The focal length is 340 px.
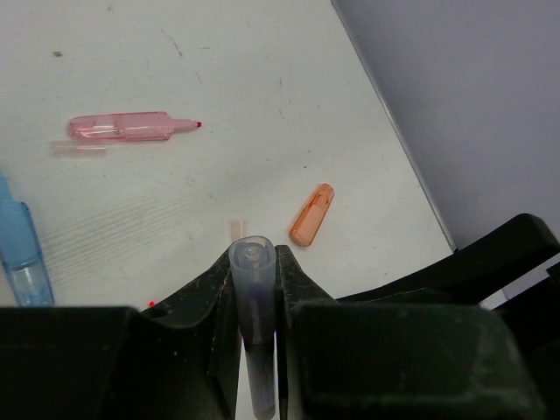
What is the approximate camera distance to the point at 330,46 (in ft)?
1.582

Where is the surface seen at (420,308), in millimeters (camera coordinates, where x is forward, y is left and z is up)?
(34, -15, -10)

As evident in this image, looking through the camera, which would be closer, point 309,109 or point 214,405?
point 214,405

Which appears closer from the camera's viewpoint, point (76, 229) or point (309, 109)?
point (76, 229)

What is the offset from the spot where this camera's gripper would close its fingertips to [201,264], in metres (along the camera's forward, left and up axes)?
(0.173, 0.062, -0.032)

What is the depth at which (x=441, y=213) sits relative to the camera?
22.73 inches

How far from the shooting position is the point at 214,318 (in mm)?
75

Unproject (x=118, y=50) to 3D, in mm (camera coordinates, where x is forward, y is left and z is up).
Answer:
(323, 147, 155)

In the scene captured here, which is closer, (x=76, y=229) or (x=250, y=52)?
(x=76, y=229)

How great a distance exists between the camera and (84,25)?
0.312 meters

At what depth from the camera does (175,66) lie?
35.1 cm

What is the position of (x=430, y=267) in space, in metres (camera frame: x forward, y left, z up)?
(0.175, -0.081, -0.028)

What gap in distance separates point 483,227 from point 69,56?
0.586m

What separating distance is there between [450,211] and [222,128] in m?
0.411

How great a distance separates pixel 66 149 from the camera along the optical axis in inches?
11.15

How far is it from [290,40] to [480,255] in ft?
1.252

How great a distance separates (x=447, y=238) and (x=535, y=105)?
0.720 feet

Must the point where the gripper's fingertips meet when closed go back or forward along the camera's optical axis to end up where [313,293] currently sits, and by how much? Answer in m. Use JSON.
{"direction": "back", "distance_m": 0.059}

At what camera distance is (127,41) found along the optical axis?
1.082 feet

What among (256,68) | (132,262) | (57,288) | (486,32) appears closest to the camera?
(57,288)

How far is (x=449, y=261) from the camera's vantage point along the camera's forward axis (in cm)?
17.1

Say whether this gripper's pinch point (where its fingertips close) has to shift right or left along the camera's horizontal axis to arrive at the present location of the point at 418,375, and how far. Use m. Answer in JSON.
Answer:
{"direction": "right", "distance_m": 0.018}

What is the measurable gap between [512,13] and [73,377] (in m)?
0.548

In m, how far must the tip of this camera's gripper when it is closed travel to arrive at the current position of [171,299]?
0.066

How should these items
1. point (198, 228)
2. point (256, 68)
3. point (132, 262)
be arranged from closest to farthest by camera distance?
point (132, 262) → point (198, 228) → point (256, 68)

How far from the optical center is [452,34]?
46.0 centimetres

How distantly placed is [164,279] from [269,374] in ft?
0.630
